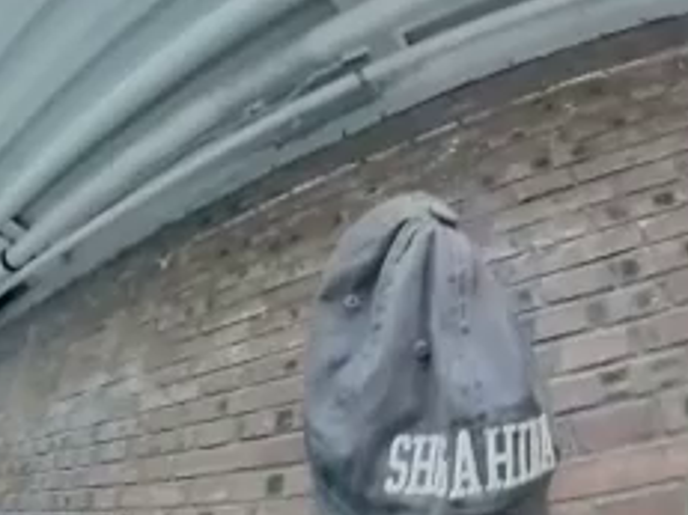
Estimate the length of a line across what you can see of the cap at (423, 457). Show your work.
Physical size: about 11.5 cm
Opposite edges: (313, 472), (552, 441)
Size in pixels = sqrt((552 - 313)^2 + (472 - 441)^2) = 241 px
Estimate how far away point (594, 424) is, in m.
0.570
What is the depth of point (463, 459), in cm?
18.4
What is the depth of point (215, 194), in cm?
143.1
